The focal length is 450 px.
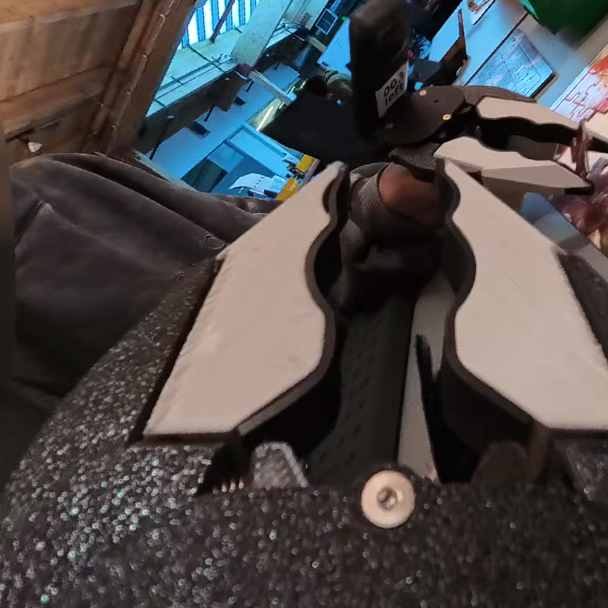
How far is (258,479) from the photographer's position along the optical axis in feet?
0.21

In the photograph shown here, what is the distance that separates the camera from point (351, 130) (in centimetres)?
147.6

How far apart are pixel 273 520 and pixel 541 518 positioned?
0.097 ft

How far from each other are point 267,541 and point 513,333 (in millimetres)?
46

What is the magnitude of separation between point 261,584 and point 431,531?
0.059 ft

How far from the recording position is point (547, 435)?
6.2 centimetres

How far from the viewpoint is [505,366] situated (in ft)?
0.23

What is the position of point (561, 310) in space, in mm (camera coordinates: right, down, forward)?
(46, 1, 75)

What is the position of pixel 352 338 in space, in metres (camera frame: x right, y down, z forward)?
(0.056, 0.030, 0.479)

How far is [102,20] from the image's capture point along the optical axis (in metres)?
4.80

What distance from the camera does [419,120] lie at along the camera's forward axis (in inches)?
11.92

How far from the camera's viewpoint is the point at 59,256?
1.369 feet

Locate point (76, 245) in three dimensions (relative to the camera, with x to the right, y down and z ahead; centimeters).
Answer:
(-18.4, -5.7, 42.5)

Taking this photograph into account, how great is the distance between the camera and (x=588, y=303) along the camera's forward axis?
7.5cm

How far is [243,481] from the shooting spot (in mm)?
75
